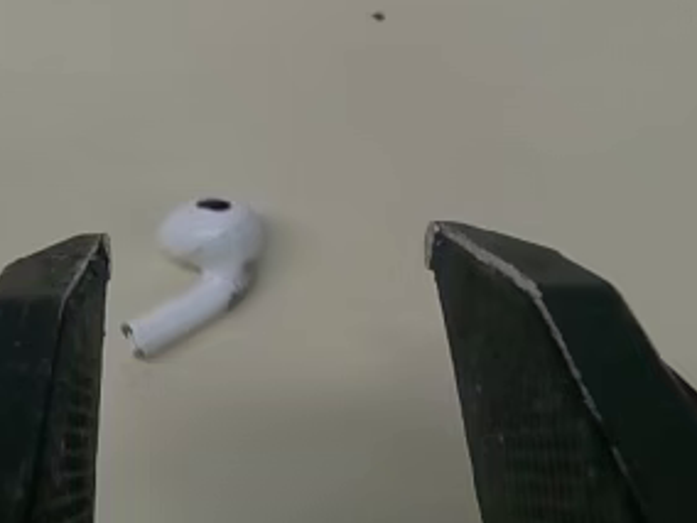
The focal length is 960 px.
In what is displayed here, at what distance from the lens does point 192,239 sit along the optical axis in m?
0.169

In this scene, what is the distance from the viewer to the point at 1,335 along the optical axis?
7.0 centimetres

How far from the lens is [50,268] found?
0.265 feet

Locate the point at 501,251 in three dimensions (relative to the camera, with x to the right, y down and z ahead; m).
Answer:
(0.013, -0.001, 0.090)

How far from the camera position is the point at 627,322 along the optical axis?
7.7 centimetres

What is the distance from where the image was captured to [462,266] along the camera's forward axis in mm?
94

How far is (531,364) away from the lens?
3.09 inches

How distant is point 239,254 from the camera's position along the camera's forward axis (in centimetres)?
17.0

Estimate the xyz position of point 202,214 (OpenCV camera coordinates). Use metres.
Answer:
(-0.026, -0.008, 0.171)

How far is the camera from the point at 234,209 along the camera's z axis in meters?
0.172

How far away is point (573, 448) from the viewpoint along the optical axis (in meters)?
0.072

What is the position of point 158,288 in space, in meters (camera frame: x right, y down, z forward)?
(-0.034, 0.005, 0.171)
